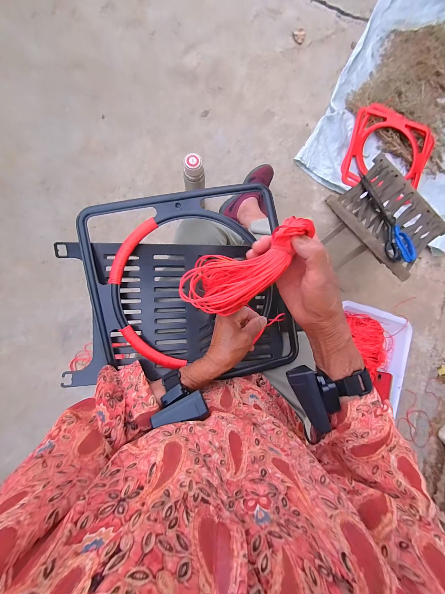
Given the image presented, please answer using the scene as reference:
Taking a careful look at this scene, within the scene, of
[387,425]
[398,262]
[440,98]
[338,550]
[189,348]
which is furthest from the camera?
[440,98]

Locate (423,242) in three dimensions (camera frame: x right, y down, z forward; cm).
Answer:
(61.8, -16.9, 65.6)

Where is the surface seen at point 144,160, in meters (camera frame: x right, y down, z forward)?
(-0.306, -0.536, 0.836)

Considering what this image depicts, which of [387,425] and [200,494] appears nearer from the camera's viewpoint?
[200,494]

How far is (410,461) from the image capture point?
0.23m

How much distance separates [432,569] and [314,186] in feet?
3.41

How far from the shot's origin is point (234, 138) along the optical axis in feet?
2.87

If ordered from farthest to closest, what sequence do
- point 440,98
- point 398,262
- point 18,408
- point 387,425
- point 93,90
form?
point 440,98, point 93,90, point 18,408, point 398,262, point 387,425

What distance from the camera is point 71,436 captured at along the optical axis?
0.24m

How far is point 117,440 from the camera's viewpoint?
0.26 metres

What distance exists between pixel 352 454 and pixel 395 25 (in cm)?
188.0

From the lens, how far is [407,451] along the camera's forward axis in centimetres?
23.5

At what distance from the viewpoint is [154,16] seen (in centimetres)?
88.3

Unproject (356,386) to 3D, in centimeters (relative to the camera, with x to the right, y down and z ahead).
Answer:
(15.8, 10.5, 25.0)

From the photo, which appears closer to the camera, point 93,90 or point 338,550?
point 338,550

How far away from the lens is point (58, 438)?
241 millimetres

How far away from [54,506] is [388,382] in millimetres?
996

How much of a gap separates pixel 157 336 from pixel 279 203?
756mm

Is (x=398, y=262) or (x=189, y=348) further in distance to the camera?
(x=398, y=262)

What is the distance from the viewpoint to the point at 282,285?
0.30 m

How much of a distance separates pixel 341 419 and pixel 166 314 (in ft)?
0.99

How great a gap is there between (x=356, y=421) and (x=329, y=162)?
3.413 feet

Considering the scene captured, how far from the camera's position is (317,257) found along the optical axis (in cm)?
22.5
